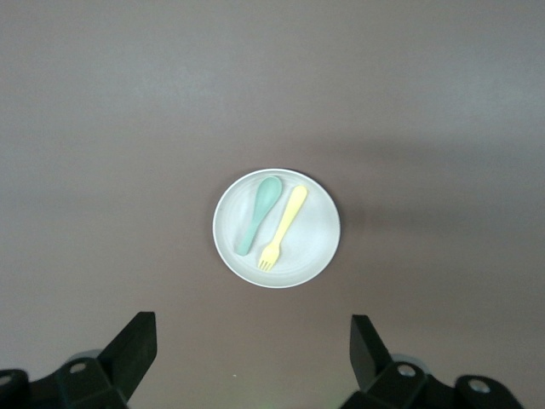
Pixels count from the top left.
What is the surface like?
It is a plain, smooth, greyish-beige surface with a slight sheen.
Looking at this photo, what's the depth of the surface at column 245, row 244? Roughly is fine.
about 54 centimetres
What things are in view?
A plate, a spoon, a fork and gripper fingers.
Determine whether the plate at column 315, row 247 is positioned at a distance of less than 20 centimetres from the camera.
no
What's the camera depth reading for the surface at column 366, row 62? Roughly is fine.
about 47 centimetres
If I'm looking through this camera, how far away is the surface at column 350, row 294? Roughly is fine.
about 56 centimetres
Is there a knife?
No, there's no knife.
